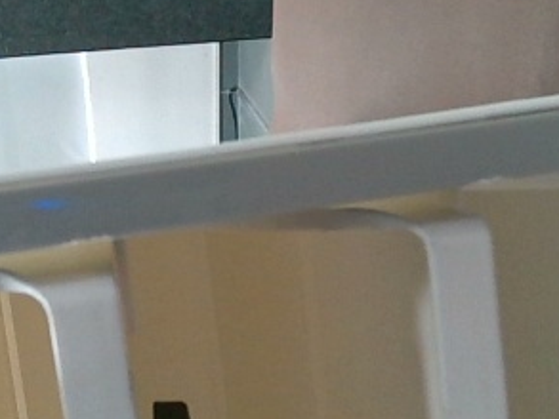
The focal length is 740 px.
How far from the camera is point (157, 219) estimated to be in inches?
4.56

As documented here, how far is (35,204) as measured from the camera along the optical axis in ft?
0.36

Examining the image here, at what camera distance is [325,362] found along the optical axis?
22.4 cm

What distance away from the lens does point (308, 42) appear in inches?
20.08

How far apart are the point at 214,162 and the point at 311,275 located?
0.11 meters

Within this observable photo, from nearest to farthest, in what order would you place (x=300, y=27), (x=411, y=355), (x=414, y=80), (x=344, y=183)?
(x=344, y=183) < (x=411, y=355) < (x=414, y=80) < (x=300, y=27)

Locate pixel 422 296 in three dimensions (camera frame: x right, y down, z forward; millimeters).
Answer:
(26, 16, 140)

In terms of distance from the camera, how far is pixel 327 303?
21.0 cm

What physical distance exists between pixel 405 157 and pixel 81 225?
0.05 m

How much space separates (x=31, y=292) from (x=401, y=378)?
8.1 centimetres

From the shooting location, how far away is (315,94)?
50.3 centimetres

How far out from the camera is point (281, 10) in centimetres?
56.1

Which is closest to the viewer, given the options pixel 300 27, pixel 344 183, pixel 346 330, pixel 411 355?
pixel 344 183

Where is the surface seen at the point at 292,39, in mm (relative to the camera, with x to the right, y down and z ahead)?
(9, -124, 542)

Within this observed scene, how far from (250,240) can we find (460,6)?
0.13 metres

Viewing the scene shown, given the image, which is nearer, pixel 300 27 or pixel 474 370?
pixel 474 370

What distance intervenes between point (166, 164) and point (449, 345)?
0.198ft

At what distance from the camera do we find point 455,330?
5.35 inches

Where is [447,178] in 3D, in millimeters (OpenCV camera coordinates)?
(27, -5, 127)

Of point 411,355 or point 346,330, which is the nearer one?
point 411,355

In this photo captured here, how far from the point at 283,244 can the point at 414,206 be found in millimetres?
112

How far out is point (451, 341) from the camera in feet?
0.45

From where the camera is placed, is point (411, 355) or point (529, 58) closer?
point (411, 355)
